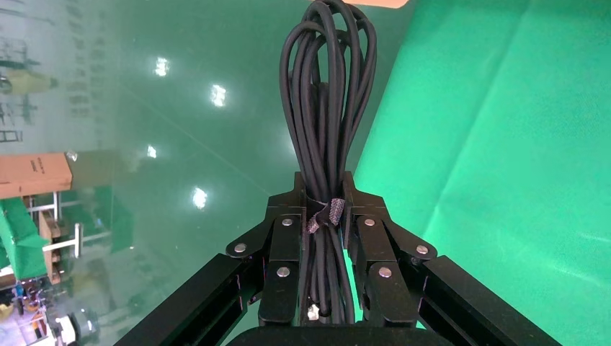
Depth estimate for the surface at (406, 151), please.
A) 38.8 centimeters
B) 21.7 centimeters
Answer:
A)
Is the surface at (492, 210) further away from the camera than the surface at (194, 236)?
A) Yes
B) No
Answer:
B)
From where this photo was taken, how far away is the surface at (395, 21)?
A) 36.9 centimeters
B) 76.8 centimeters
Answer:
A)
